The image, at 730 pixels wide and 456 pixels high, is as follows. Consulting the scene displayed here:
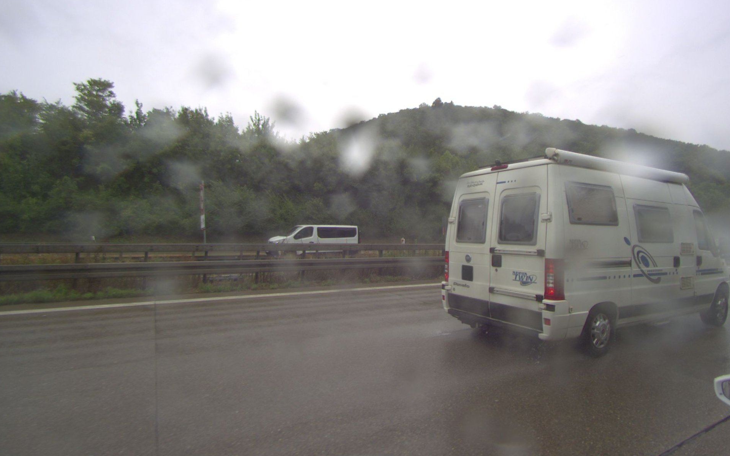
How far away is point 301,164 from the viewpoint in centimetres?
3965

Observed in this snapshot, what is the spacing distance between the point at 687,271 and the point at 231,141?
3506 cm

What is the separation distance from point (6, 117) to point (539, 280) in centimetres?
4092

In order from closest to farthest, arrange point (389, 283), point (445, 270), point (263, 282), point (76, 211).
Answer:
1. point (445, 270)
2. point (389, 283)
3. point (263, 282)
4. point (76, 211)

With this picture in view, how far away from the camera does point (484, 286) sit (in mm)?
3718

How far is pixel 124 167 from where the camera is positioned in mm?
32927

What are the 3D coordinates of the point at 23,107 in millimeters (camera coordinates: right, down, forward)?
(-27211, -9245, 30296)

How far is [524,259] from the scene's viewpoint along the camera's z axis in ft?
12.5

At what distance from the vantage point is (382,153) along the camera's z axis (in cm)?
4397

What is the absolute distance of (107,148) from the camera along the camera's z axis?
31.6m

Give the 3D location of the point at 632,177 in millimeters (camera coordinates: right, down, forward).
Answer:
(3764, -682, 5293)

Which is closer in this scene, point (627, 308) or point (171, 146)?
point (627, 308)

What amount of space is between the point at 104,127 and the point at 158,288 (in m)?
29.6

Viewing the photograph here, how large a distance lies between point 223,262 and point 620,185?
850cm

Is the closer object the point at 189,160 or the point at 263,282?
the point at 263,282

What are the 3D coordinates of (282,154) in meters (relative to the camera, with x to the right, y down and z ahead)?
(-8.11, -6.90, 36.91)

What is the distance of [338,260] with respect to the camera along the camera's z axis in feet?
36.8

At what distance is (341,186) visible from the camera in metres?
40.5

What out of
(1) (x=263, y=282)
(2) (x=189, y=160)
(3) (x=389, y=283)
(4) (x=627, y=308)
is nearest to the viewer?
(3) (x=389, y=283)

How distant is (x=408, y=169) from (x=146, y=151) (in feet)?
84.3

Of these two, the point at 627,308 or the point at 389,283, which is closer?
the point at 389,283

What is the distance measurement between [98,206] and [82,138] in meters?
6.28

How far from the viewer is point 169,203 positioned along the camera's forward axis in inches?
1254
